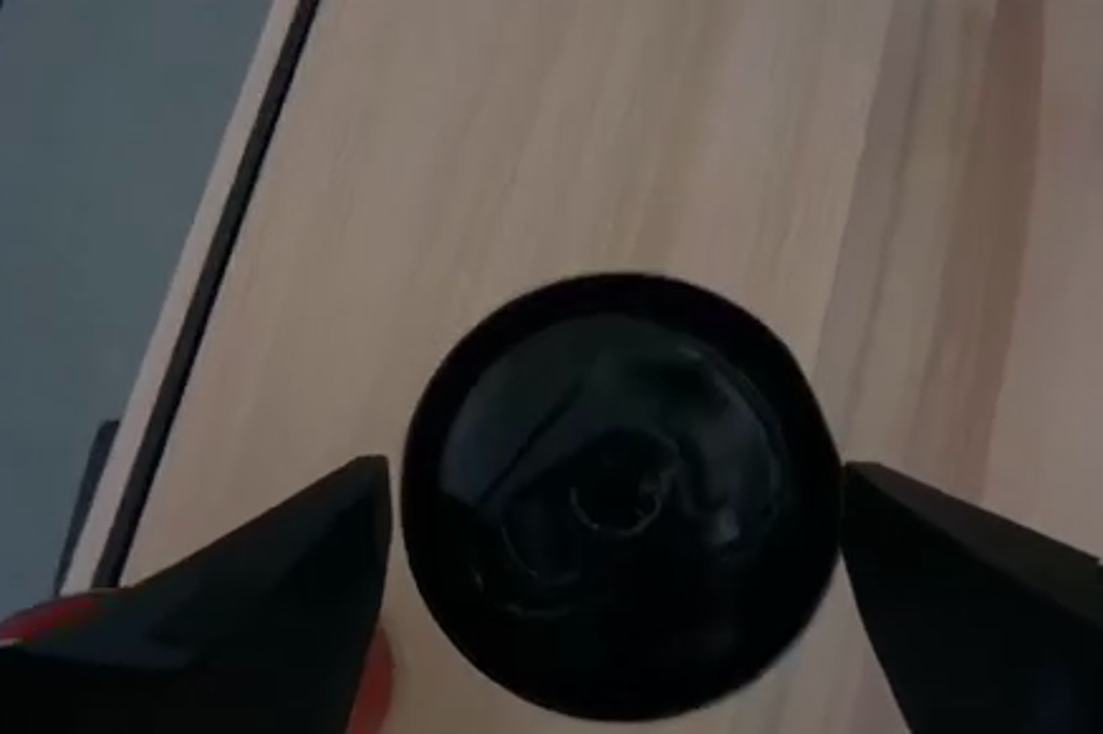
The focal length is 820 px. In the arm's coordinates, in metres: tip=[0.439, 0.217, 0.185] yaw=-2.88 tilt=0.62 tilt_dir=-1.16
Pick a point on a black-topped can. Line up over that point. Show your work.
Black-topped can: at (619, 510)
Going straight down, the gripper lands at: (638, 505)
Error right in the picture ≈ -0.001 m
Error up in the picture ≈ -0.002 m
Picture right, in the arm's axes = (cos(yaw), sin(yaw)) = (cos(-2.88), sin(-2.88)) = (-0.966, -0.259)
Picture up, in the arm's axes = (-sin(yaw), cos(yaw)) = (0.259, -0.966)
Move = error right · picture right + error up · picture up = -0.001 · (-0.966, -0.259) + (-0.002) · (0.259, -0.966) = (0.000, 0.002) m
New position = tip + move = (0.439, 0.217) + (0.000, 0.002) = (0.439, 0.219) m
Length of the move = √(0.000² + 0.002²) = 0.002 m
Lined up before the move (within 0.02 m)? 0.002 < 0.02, so yes
